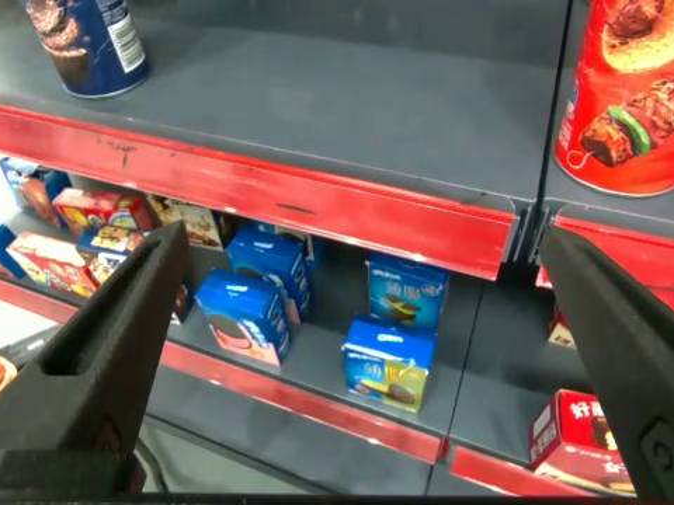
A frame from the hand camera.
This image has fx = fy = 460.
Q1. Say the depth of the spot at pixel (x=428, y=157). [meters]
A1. It's roughly 0.27 meters from the lens.

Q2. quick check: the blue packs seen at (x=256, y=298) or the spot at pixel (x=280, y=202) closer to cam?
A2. The spot at pixel (x=280, y=202) sits closer.

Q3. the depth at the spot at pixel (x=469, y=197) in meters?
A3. Roughly 0.25 meters from the viewpoint.

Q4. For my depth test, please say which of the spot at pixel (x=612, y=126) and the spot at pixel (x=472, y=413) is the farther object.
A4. That's the spot at pixel (x=472, y=413).

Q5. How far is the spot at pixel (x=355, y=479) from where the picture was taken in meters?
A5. Its depth is about 0.87 meters.

